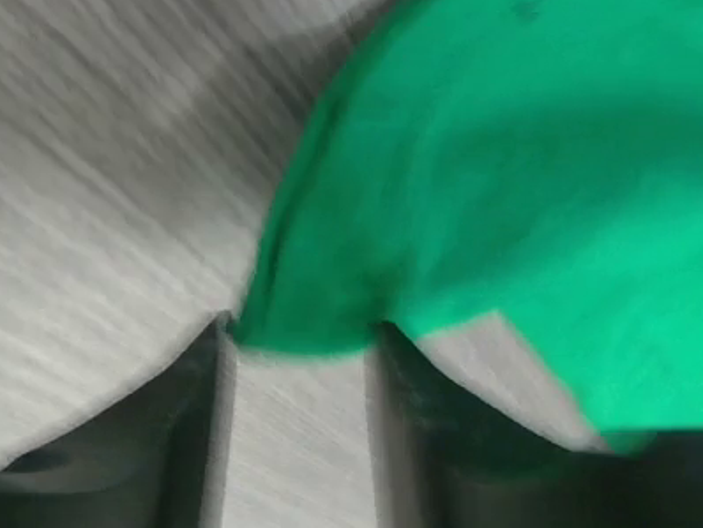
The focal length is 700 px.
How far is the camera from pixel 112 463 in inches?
2.77

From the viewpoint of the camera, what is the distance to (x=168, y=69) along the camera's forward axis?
13.1cm

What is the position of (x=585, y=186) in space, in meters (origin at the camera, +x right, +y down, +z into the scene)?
(0.058, -0.019, 0.174)

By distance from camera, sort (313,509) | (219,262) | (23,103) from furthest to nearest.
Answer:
(313,509), (219,262), (23,103)

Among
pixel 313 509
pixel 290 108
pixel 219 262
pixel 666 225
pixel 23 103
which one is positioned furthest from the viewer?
pixel 313 509

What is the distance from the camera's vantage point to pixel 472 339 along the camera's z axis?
22.6 cm

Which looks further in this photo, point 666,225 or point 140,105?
point 666,225

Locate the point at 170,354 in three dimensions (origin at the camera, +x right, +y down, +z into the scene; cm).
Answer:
(-4.8, 2.4, 18.4)

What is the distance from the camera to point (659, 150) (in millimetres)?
177

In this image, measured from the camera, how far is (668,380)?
0.273 m

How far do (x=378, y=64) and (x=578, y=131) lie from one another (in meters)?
0.056

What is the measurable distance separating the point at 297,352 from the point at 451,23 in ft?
0.256

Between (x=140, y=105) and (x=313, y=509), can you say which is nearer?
(x=140, y=105)

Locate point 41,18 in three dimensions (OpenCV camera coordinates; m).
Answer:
(-0.054, -0.043, 0.117)

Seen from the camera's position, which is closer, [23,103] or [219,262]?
[23,103]

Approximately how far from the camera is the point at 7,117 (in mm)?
126

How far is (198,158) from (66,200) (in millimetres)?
29

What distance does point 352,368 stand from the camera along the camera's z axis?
215 mm

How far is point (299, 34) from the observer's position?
0.136 metres

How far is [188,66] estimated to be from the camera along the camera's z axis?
0.132 m

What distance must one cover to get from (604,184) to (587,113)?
20mm

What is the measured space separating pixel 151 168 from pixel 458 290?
3.25 inches

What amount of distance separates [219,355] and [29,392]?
7.3cm
